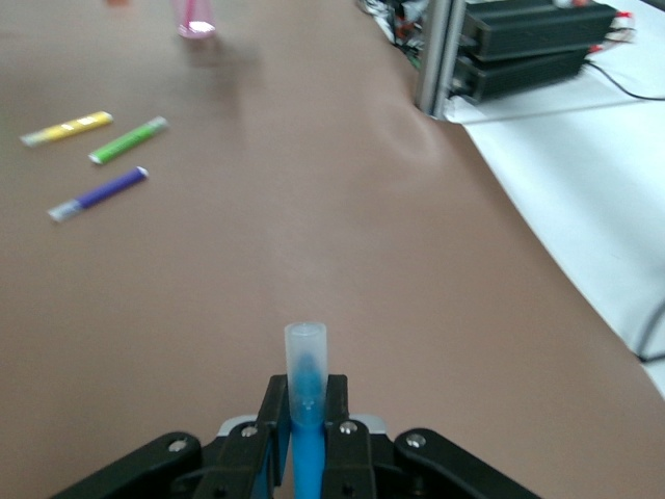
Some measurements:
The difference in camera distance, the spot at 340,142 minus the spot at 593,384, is 255 mm.
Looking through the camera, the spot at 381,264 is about 464 mm away.
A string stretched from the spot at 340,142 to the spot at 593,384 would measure 451 mm.
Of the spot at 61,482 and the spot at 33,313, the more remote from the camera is the spot at 33,313.
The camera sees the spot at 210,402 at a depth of 363 mm.
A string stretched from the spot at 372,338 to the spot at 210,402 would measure 164 mm.
